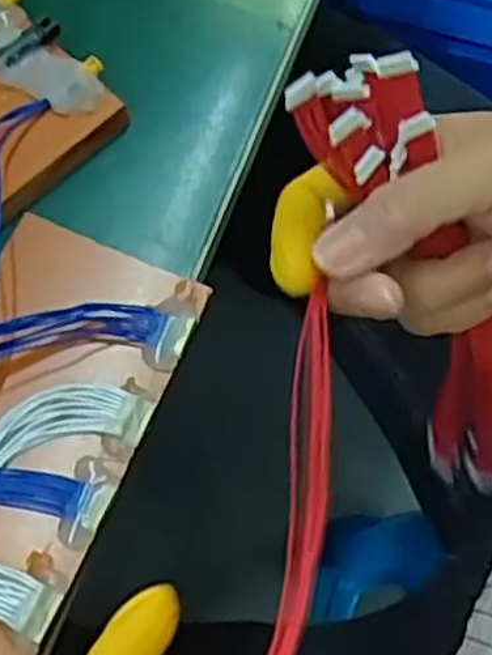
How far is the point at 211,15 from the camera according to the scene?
36.9cm

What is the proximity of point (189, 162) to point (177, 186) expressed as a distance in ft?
0.036

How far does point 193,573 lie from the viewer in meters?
0.864

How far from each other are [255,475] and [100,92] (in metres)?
0.574

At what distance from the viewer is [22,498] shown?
283mm

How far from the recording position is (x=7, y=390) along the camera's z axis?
314mm

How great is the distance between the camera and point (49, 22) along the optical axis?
0.344 meters

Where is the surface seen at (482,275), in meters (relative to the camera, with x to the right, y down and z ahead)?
(0.083, -0.019, 0.322)

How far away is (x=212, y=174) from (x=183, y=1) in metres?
0.084

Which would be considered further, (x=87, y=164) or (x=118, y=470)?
(x=87, y=164)

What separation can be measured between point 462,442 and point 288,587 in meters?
0.171

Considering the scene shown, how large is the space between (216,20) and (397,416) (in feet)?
0.929

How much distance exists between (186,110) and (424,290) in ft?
0.380

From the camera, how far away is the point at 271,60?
1.195 feet

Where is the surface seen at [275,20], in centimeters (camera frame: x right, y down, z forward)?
(1.2, -12.8, 37.1)

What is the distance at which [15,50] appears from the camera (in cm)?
33.6

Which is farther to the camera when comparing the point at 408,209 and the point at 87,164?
the point at 87,164

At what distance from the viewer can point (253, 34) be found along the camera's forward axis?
1.201 ft

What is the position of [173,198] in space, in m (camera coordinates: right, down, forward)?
(-0.027, -0.049, 0.337)

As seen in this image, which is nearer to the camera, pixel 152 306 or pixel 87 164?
pixel 152 306

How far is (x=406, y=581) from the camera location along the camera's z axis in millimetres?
711
